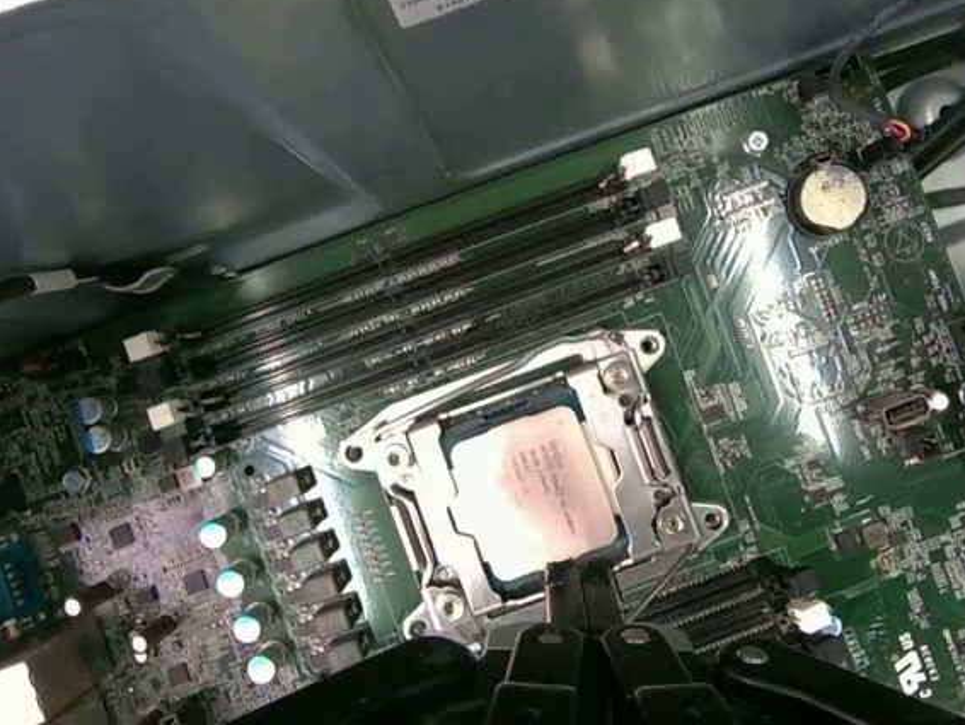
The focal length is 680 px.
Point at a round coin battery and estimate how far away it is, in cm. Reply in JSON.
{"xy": [827, 197], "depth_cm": 20.0}
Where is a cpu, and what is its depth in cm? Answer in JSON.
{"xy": [527, 493], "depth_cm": 19.5}
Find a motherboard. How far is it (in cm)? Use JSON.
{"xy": [800, 335], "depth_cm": 20.5}
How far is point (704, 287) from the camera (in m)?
0.205
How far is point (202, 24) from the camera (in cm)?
8.6
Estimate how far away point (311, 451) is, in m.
0.203
